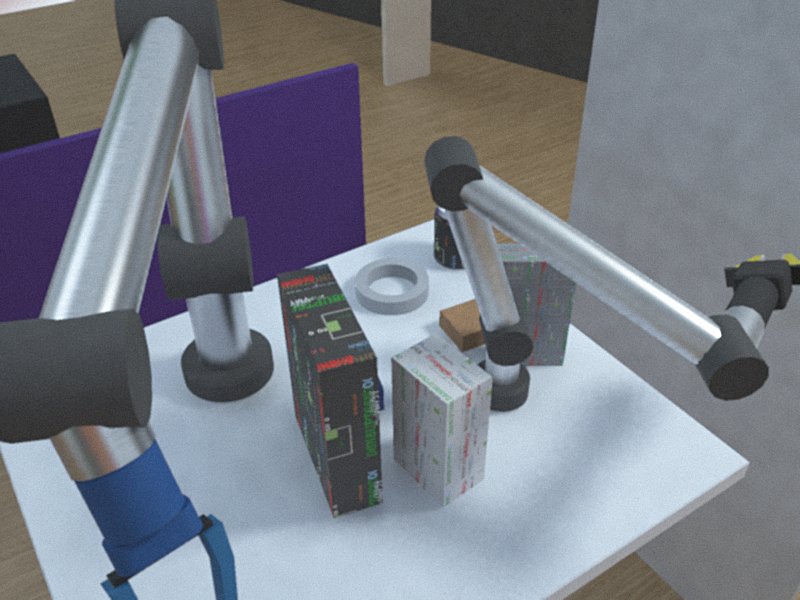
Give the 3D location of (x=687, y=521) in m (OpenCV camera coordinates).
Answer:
(0.574, 0.442, 1.606)

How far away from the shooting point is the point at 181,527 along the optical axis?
0.63 metres

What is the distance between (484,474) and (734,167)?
0.64 meters

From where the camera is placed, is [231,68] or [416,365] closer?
[416,365]

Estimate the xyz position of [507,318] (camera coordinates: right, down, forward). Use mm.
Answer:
(124, 21, 931)

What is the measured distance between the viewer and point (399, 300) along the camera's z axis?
114.9cm

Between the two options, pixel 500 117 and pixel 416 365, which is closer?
pixel 416 365

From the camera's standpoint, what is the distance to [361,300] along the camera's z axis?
46.14 inches

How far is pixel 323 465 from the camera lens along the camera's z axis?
0.86 meters

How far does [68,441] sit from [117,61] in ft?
12.85

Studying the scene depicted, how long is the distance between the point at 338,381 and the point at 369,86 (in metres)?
3.22

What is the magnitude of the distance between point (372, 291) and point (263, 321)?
16.2cm

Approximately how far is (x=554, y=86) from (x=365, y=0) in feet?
4.15

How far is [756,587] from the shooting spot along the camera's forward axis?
1503 mm

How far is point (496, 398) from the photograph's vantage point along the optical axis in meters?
0.99

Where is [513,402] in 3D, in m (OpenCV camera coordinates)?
(0.141, 0.127, 0.996)

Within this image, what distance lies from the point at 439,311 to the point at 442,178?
13.93 inches

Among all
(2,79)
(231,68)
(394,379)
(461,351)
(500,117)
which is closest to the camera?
(394,379)

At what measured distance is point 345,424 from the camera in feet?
2.63

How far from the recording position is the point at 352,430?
0.81 metres

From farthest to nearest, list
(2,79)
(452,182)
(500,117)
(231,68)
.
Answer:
(231,68) → (500,117) → (2,79) → (452,182)

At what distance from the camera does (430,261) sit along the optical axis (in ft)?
4.15
